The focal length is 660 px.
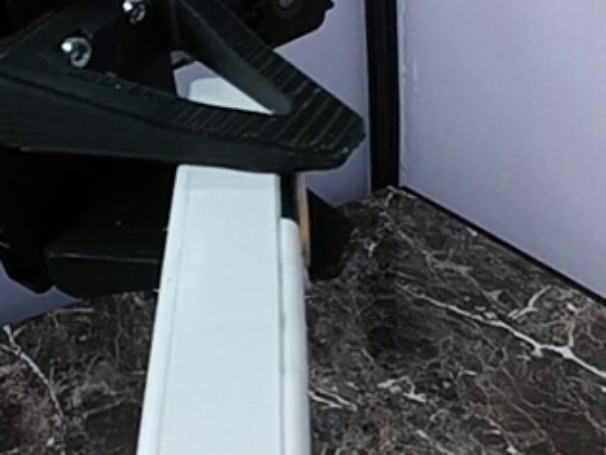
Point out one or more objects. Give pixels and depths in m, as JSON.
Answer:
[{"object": "remote control", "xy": [223, 381], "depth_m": 0.095}]

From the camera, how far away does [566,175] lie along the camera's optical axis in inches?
25.72

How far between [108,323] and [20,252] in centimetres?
49.5

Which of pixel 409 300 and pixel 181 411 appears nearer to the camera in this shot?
pixel 181 411

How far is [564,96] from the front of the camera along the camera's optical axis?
62.3cm

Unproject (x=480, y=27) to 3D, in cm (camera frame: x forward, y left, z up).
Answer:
(69.0, -20.1, 21.6)

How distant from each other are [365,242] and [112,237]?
0.590m

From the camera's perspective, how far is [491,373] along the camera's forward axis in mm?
552

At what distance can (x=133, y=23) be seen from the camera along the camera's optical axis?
14.8 centimetres

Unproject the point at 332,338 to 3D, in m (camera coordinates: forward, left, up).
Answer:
(0.608, -0.028, -0.103)

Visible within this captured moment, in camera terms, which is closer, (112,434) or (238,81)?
(238,81)

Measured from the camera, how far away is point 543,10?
608 mm

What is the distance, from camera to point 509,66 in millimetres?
673

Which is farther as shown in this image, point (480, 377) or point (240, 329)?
point (480, 377)

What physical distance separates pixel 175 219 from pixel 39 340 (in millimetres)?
558

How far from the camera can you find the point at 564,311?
0.613m

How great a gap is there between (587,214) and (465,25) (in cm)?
24.8

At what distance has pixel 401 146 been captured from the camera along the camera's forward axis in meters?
0.881
